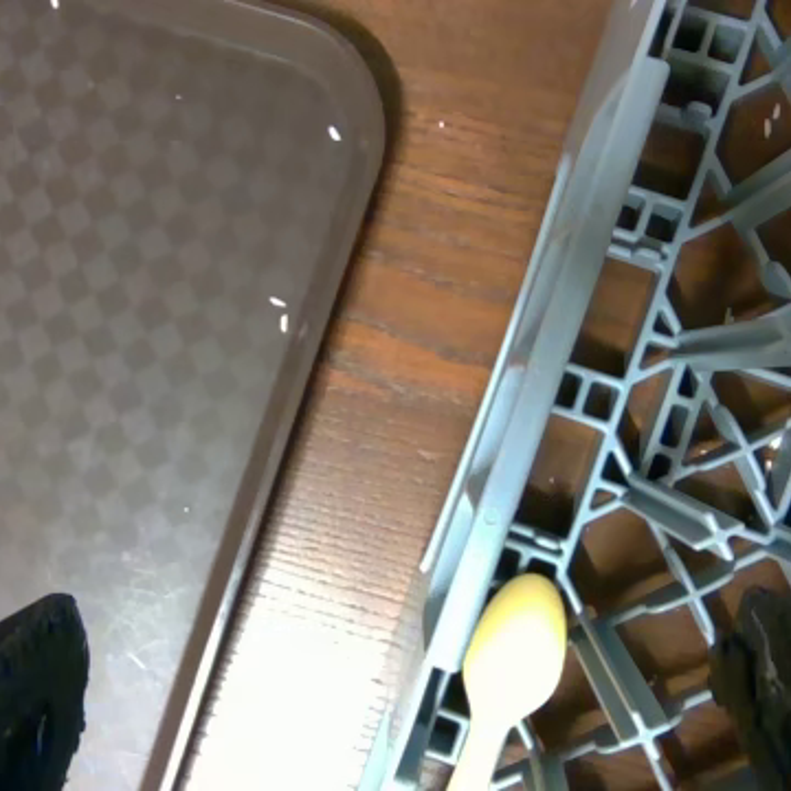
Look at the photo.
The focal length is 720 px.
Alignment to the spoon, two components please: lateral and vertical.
Right 4.1cm, down 11.1cm
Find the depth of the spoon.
Roughly 24.1cm
